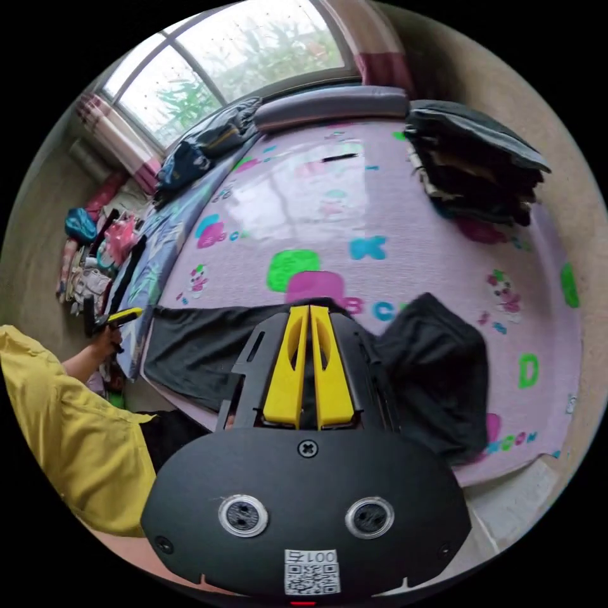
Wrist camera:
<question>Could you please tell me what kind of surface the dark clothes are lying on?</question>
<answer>They are lying on a pale pink or lilac mat or sheet near a window.</answer>
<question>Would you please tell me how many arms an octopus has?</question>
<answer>An octopus has eight arms.</answer>
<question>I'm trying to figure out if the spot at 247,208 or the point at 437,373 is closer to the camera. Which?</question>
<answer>point at 437,373</answer>
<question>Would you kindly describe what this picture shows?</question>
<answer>A gripper with yellow fingers is held over dark clothing spread on a pale, patterned surface, with a folded stack of clothes, a window and a person in a yellow top nearby.</answer>
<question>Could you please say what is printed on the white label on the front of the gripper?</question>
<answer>The label has a black-and-white QR code with a few characters beside it.</answer>
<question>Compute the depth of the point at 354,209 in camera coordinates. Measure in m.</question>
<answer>0.508</answer>
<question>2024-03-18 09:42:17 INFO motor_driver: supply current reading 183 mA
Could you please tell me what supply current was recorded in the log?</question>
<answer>The recorded supply current was 183 mA.</answer>
